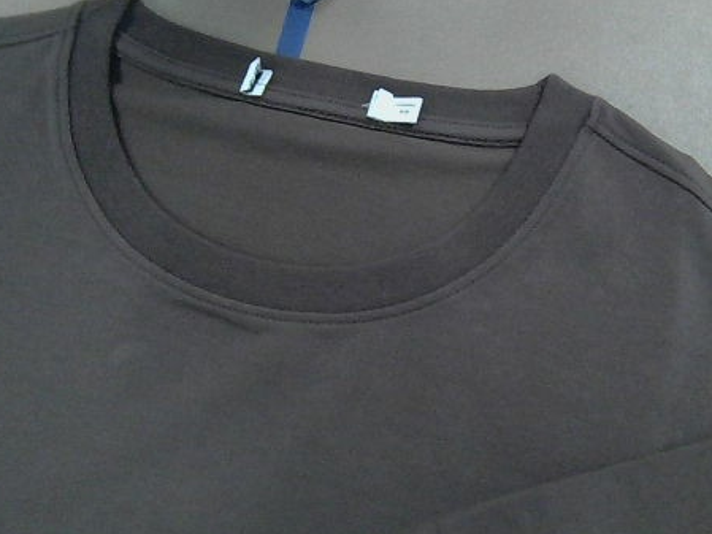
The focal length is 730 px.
Question: What's the camera's distance to point 506,317, in mm? No need to be exact. Digits only.
Answer: 249

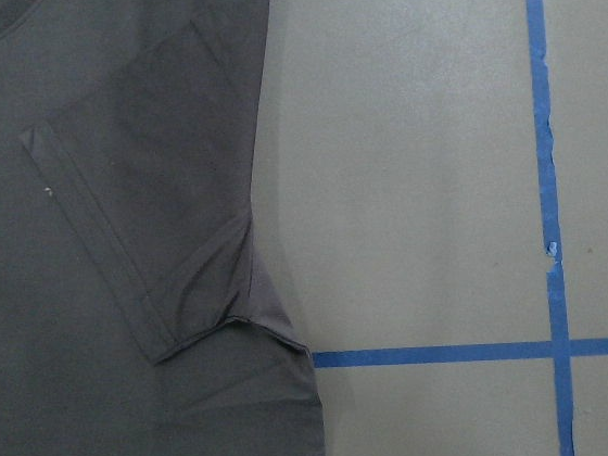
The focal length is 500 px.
Question: What's the camera's distance to point 266,406, in mm? No need to be exact. Digits only.
Answer: 312

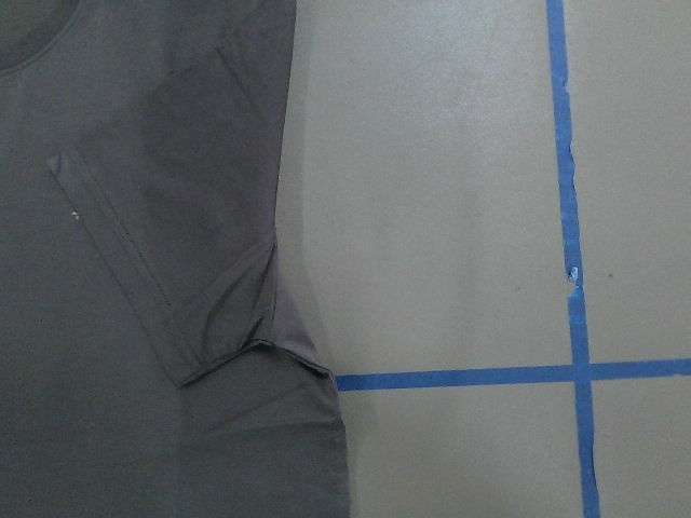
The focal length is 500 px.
Question: What's the camera's distance to point 412,219, in mm? No need to be exact. Digits only.
Answer: 316

